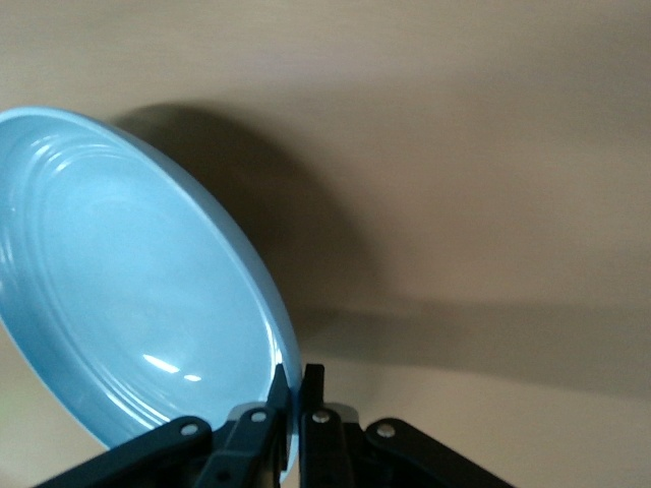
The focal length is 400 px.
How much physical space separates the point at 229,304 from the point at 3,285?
137 millimetres

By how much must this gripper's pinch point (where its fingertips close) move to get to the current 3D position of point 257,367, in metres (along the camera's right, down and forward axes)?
(-0.021, -0.004, 0.015)

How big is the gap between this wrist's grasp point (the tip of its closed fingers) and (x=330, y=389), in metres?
0.052

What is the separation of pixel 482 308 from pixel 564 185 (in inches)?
2.21

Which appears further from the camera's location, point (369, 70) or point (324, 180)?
point (324, 180)

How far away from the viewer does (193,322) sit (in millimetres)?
188

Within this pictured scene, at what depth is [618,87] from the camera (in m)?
0.110

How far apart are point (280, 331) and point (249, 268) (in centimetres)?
2.4

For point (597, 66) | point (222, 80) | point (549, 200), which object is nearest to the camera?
point (597, 66)

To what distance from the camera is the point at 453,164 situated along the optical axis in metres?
0.136

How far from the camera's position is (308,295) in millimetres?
186

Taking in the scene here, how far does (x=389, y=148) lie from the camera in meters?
0.142

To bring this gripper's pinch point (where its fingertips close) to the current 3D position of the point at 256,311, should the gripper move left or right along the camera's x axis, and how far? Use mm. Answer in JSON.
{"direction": "left", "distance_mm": 19}

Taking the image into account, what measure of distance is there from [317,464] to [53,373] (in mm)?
219

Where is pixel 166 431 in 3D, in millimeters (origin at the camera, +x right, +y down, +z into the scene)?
(-45, 52, 109)

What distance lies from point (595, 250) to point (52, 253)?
0.243 m

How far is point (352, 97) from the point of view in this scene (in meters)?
0.138

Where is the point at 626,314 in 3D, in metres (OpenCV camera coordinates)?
(0.106, 0.025, 0.138)

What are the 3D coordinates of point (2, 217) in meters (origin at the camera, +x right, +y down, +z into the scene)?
(-0.157, -0.014, 0.188)

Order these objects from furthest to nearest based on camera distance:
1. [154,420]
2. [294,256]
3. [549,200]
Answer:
[154,420], [294,256], [549,200]

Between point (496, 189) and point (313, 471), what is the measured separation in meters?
0.104

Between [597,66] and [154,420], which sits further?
[154,420]

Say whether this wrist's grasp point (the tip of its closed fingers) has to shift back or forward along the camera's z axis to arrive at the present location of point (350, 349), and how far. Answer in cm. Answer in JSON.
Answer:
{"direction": "forward", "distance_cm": 2.8}

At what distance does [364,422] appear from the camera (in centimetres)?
21.1

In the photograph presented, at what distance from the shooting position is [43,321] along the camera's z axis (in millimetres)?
225

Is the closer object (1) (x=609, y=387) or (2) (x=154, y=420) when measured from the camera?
(1) (x=609, y=387)

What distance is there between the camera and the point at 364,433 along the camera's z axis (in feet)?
0.360
